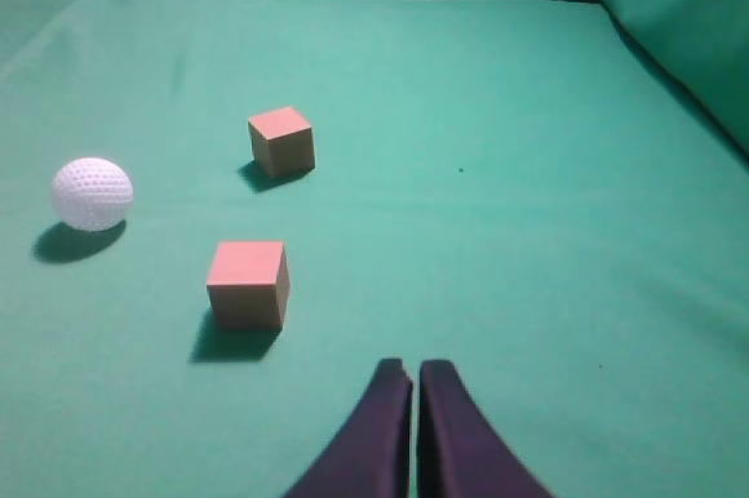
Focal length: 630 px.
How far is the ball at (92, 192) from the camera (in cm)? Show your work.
Real size: about 3.8 cm
Opposite edges: (92, 158), (92, 231)
Apparent size = 231 - 158 = 73 px
Depth = focal length * real size / apparent size = 630 * 3.8 / 73 = 32.8 cm
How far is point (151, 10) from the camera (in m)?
0.605
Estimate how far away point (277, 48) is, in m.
0.544
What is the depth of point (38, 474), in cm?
23.3
